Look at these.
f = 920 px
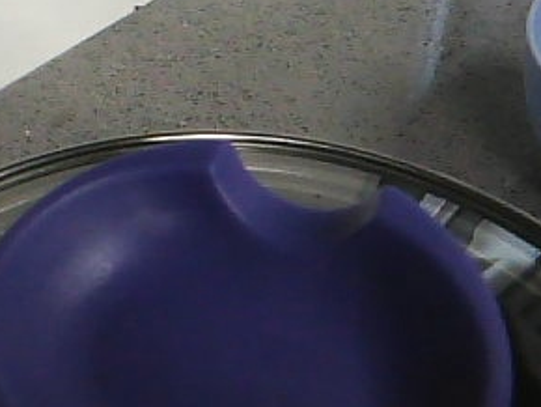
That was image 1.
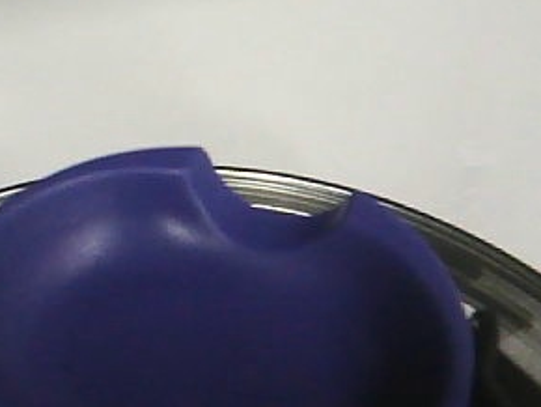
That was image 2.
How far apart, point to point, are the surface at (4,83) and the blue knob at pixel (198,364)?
265 mm.
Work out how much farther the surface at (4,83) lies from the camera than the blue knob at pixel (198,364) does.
238 mm.
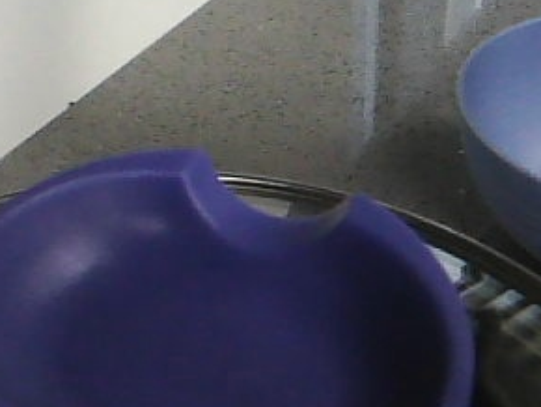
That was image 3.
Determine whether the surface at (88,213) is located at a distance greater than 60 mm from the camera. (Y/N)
Y.
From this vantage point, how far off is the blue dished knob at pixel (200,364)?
107 mm.
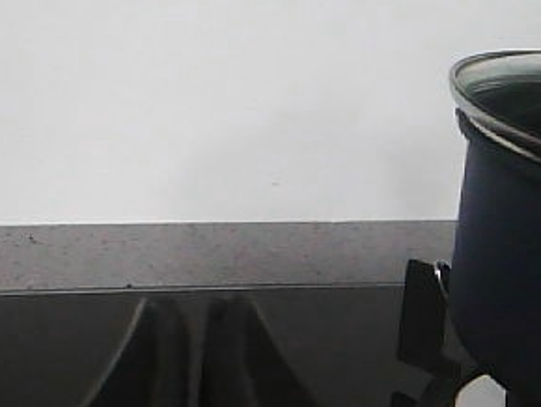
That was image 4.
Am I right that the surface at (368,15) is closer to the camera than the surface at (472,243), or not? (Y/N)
N.
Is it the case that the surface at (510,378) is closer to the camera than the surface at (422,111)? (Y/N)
Y.
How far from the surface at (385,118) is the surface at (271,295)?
157 mm.
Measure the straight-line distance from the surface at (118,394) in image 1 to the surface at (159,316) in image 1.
11 mm.
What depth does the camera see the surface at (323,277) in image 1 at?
118 mm.
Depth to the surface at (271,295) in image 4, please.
515 mm.
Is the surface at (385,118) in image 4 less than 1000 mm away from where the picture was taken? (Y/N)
Y.
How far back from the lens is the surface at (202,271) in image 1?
118 mm.
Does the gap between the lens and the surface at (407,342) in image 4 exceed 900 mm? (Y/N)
N.
